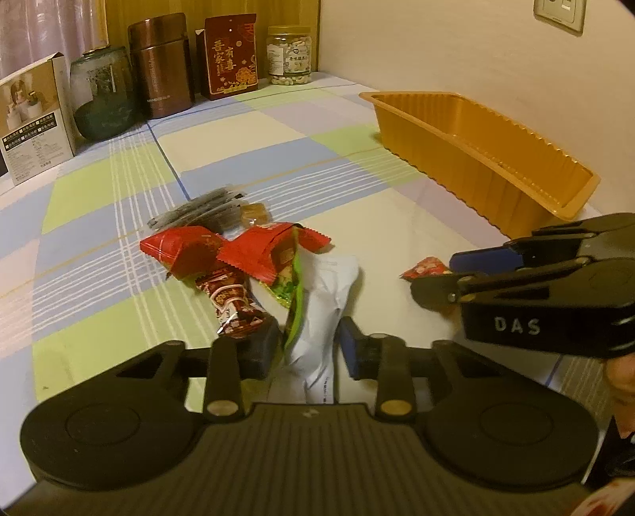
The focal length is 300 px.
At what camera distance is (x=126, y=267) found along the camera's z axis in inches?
8.03

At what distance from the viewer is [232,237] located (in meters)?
0.230

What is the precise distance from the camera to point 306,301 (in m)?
0.151

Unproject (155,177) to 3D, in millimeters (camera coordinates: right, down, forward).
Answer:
(-178, -86, 304)

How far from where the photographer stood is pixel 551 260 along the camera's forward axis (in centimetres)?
13.4

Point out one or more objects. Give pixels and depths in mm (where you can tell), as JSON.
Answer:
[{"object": "candy", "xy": [427, 267]}, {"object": "silver pouch", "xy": [324, 313], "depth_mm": 150}]

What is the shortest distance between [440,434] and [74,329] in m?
0.223

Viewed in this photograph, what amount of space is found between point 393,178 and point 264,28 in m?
0.527

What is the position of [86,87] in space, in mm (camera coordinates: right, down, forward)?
(-367, -271, 330)

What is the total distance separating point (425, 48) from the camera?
1.416ft

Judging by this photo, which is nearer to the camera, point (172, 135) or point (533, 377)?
point (533, 377)

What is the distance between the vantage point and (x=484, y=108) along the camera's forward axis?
350mm

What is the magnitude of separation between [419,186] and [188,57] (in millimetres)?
463

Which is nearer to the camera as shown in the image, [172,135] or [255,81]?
[172,135]

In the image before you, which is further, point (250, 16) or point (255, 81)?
point (255, 81)

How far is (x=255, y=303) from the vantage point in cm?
18.8

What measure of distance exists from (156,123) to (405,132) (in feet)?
1.334

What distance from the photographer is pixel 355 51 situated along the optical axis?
22.35 inches
